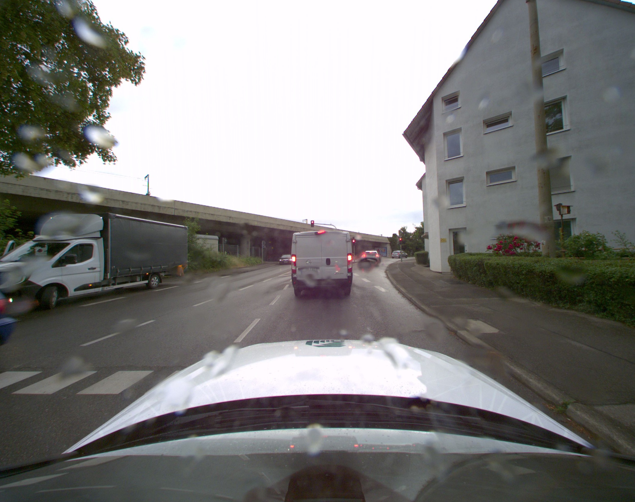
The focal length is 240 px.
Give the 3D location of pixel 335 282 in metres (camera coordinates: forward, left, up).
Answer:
(7.84, -0.46, -1.07)

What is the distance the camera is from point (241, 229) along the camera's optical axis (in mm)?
37110

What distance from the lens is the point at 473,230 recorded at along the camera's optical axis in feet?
40.8

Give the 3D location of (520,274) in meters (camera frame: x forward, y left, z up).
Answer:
(6.26, -5.24, -0.65)

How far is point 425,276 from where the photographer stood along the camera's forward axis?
1188 cm

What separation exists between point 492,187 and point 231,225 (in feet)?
106

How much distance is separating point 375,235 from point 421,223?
30.3 m

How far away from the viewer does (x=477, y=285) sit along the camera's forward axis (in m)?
8.59

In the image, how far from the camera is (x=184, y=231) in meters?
13.7

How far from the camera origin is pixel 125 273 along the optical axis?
9.77 m

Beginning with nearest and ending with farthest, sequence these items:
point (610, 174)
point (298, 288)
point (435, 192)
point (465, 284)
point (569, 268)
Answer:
point (569, 268)
point (298, 288)
point (465, 284)
point (610, 174)
point (435, 192)

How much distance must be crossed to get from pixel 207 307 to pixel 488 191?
13.7m

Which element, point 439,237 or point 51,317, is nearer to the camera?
point 51,317

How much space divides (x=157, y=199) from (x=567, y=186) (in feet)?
109

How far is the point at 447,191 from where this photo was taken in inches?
529

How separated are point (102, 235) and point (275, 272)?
1152 cm

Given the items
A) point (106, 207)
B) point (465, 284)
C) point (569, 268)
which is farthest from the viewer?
point (106, 207)

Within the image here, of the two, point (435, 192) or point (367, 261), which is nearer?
point (435, 192)

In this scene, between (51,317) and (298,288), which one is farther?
(298,288)

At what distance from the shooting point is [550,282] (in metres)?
5.46

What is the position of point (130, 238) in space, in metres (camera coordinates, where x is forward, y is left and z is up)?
(10.14, 8.15, 0.47)

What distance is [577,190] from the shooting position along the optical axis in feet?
33.5

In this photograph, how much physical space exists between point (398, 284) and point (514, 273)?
4.18 m
